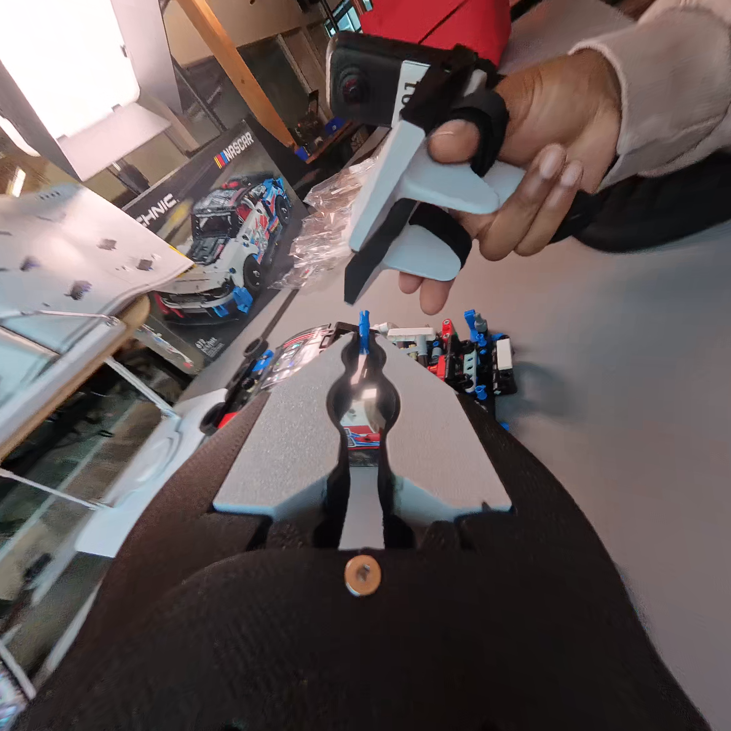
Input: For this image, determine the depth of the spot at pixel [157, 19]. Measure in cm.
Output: Looks like 40 centimetres.
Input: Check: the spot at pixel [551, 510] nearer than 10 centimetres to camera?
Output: yep
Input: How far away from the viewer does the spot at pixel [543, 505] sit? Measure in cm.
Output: 7 centimetres.
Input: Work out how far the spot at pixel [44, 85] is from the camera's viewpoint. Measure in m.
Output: Maybe 0.40 metres.
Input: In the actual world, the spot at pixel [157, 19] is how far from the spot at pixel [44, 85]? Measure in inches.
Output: The distance is about 7 inches.
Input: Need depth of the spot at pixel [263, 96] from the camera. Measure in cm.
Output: About 348 centimetres.
